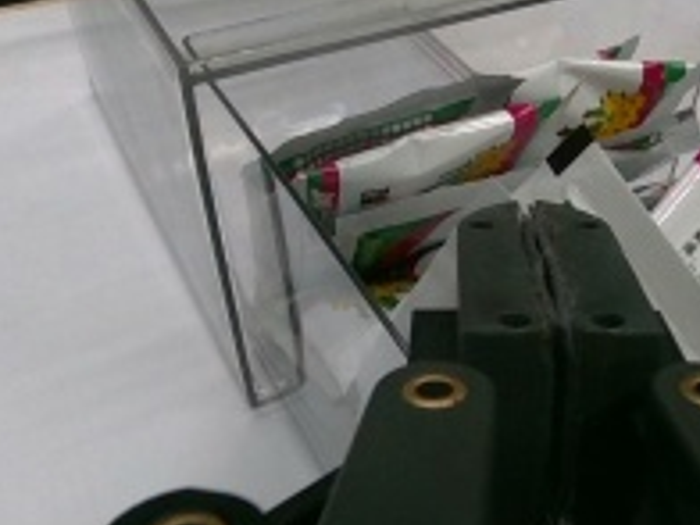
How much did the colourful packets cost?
I can't tell what the packets cost from this photo.
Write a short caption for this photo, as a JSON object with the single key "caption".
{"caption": "A dark gripper beside a clear box and some colourful packets"}
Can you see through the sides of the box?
Yes, the box has see-through sides.
How far is the spot at pixel (x=112, y=362) from me, looking through this camera? [centimetres] No need to be exact. Answer in a sentence.
The spot at pixel (x=112, y=362) sits about 24 cm away.
What's the camera's distance to the box wall at pixel (x=226, y=208)? [centimetres] No need to be exact. Answer in a sentence.
The box wall at pixel (x=226, y=208) sits about 17 cm away.
Is the gap between the camera and the spot at pixel (x=391, y=426) smaller than 10 cm? True or false?
true
